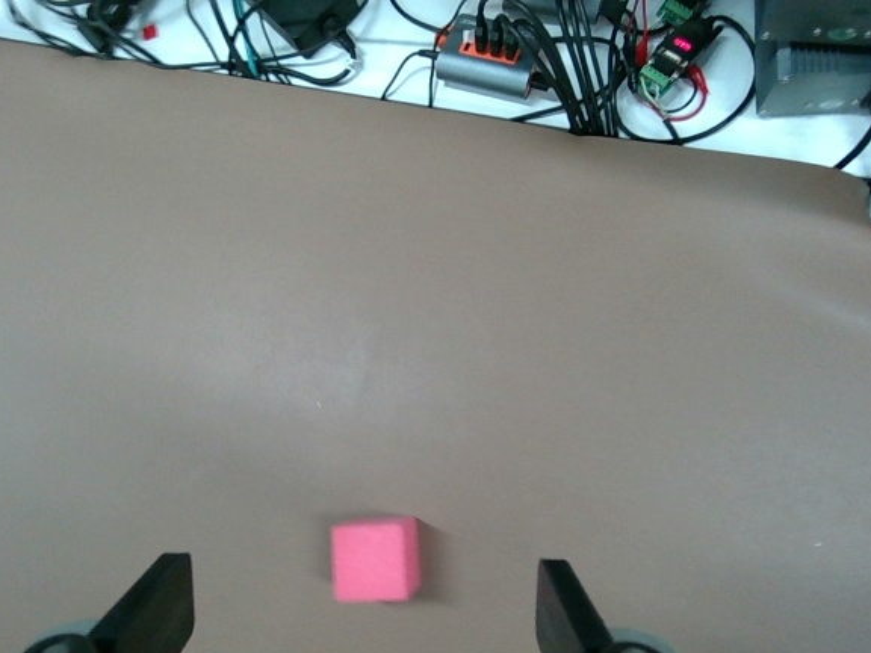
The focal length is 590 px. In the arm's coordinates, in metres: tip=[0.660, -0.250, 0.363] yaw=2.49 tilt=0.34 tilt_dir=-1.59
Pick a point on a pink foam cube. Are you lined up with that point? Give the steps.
Pink foam cube: pixel (372, 550)
Spot straight below the gripper: (478, 512)
Error right in the picture ≈ -0.081 m
Error up in the picture ≈ -0.026 m
Picture right, in the arm's axes = (cos(yaw), sin(yaw)) = (cos(2.49), sin(2.49)) = (-0.795, 0.606)
Picture up, in the arm's axes = (-sin(yaw), cos(yaw)) = (-0.606, -0.795)
Move = error right × picture right + error up × picture up = -0.081 × (-0.795, 0.606) + (-0.026) × (-0.606, -0.795) = (0.080, -0.028) m
Target = tip + move = (0.660, -0.250) + (0.080, -0.028) = (0.740, -0.278) m
Distance to move = √(0.080² + (-0.028)²) = 0.085 m
Lined up (within 0.02 m)? 0.085 ≥ 0.02, so no
